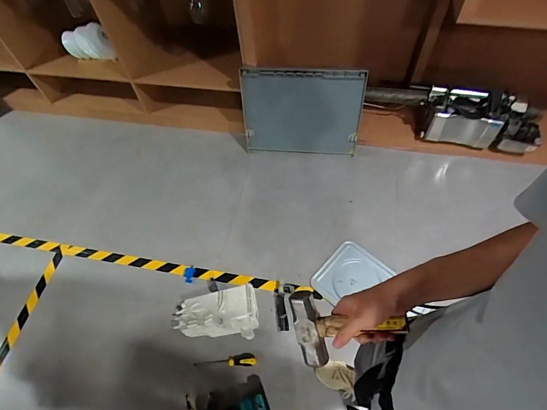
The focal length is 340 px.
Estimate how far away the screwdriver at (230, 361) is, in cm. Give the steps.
Edge pixels: (194, 363), (256, 363)
Physical span parallel to the image plane ≈ 24.7 cm
Span in the image = 256 − 194 = 62 px
Depth = focal length × physical span ÷ span in the image = 340 × 24.7 ÷ 62 = 135.5 cm
